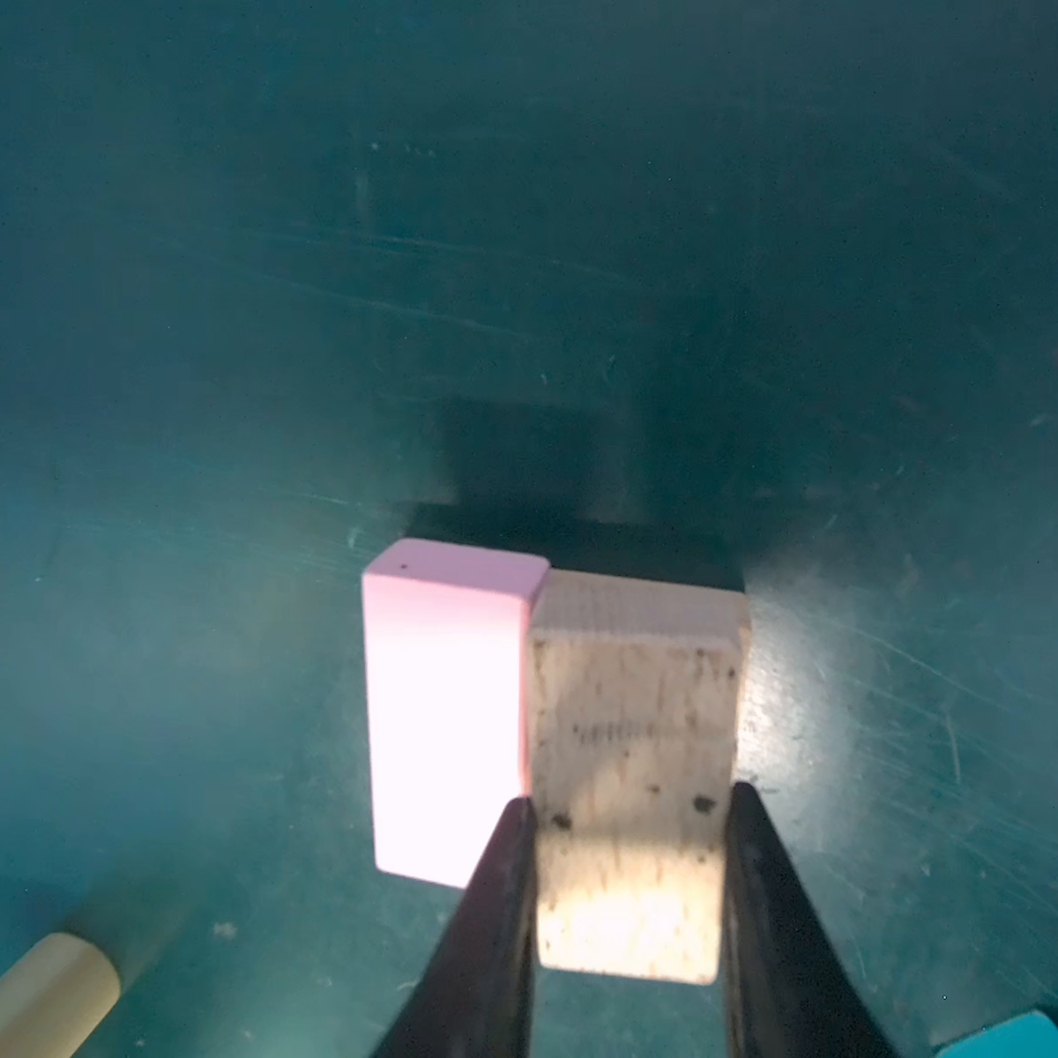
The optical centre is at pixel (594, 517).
Operator: Estimate the offset from the camera to the pink bar in centimeters, expressed along x right, y down, z forward.
Robot: (-2.6, 1.7, 9.7)
